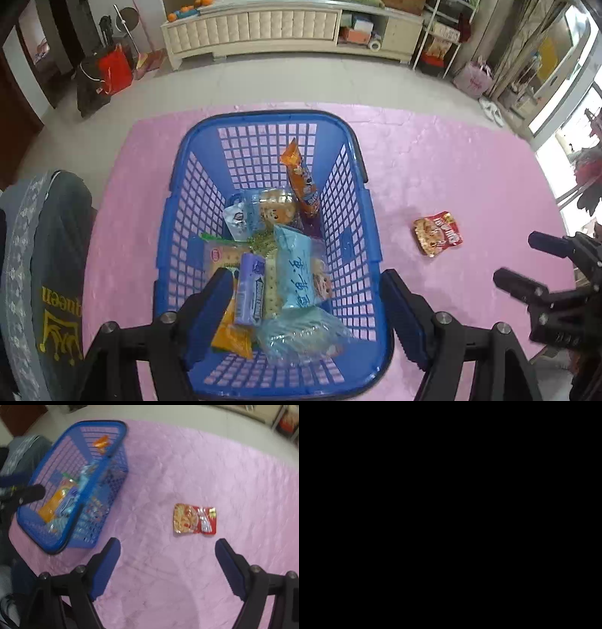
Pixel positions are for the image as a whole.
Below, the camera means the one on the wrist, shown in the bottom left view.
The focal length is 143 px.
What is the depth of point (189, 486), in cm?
30.2
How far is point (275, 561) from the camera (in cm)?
23.0
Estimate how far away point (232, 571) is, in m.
0.077
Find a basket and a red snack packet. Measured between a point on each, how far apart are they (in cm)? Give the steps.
Basket: at (96, 423), depth ≈ 22.3 cm
Red snack packet: at (194, 519), depth ≈ 26.9 cm
Difference in the image plane ≈ 26.5 cm
Depth difference = 26.9 - 22.3 = 4.6 cm
Distance = √(difference in the image plane² + depth difference²) = √(26.5² + 4.6²) = 26.9 cm
